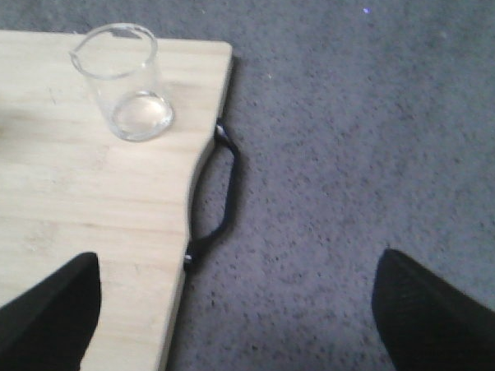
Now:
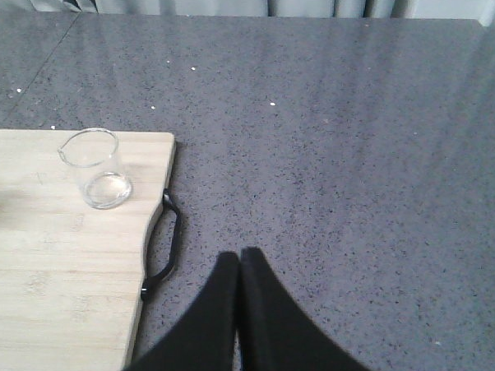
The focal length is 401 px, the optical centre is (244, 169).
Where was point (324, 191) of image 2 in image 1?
[445, 131]
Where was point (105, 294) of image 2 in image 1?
[133, 261]
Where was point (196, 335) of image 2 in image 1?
on the gripper
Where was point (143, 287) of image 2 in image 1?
[187, 254]
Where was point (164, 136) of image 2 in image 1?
[219, 47]
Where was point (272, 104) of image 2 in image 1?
[365, 10]
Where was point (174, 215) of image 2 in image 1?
[230, 154]
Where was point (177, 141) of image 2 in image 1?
[234, 55]
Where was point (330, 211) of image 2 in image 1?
[455, 160]
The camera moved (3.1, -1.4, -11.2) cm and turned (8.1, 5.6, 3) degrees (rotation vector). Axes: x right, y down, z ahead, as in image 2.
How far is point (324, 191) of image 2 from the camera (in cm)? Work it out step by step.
In image 1: (445, 131)
Lens distortion: small
With the camera's turn undone = (445, 131) rotated by (-8.1, -5.6, -3) degrees = (397, 179)
Shift in x = 397 - 324 = 73 px
Pixels from centre = 397 - 244 = 153 px
Depth = (focal length * move right - pixels from centre * move ahead) / shift = (401 * 3.1 - 153 * (-11.2)) / 73 = (1243.1 - (-1713.6)) / 73 = 2956.7 / 73 = 40.5 cm
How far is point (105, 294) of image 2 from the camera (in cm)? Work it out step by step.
In image 1: (133, 261)
Lens distortion: small
With the camera's turn undone = (133, 261) rotated by (-8.1, -5.6, -3) degrees = (90, 335)
Shift in y = 335 - 294 = 41 px
Pixels from centre = 335 - 169 = 166 px
Depth = (focal length * move down - pixels from centre * move ahead) / shift = (401 * (-1.4) - 166 * (-11.2)) / 41 = (-561.4 - (-1859.2)) / 41 = 1297.8 / 41 = 31.7 cm
